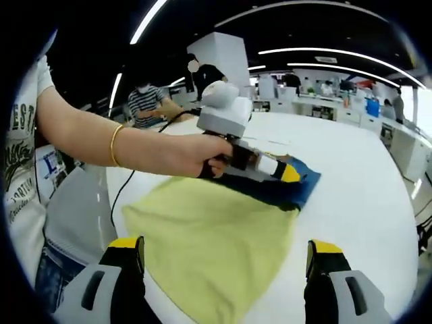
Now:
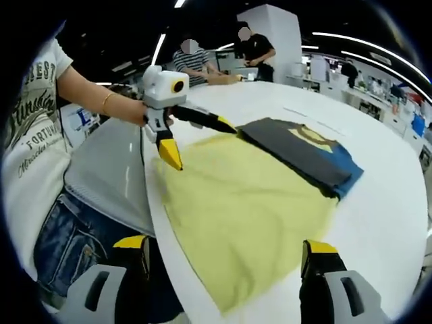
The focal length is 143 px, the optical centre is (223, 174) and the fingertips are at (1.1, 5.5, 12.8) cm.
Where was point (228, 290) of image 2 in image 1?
[213, 316]
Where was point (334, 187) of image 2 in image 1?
[292, 200]
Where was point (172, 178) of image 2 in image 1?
[140, 225]
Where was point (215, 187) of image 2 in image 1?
[179, 228]
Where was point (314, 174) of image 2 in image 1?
[270, 193]
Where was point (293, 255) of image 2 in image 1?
[265, 274]
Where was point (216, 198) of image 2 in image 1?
[182, 238]
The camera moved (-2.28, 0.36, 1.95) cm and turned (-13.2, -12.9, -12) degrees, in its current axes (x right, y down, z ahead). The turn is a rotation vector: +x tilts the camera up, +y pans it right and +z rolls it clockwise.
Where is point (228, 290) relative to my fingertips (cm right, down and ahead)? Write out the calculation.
In image 1: (213, 316)
Lens distortion: too large to triangulate
Estimated depth ≈ 12.8 cm
Right of the camera ≈ 0.6 cm
Down from the camera ≈ 13.8 cm
Offset = (right, down, depth) - fingertips = (0.6, 13.8, 12.8) - (1.1, 5.5, 12.8) = (-0.5, 8.3, 0.0) cm
Between the fingers? no
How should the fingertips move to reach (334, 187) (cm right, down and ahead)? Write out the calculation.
In image 1: (292, 200)
Lens distortion: too large to triangulate
Estimated depth ≈ 19.4 cm
Right of the camera ≈ 19.3 cm
Down from the camera ≈ 2.4 cm
Offset = (right, down, depth) - fingertips = (19.3, 2.4, 19.4) - (1.1, 5.5, 12.8) = (18.2, -3.1, 6.6) cm
Between the fingers? no
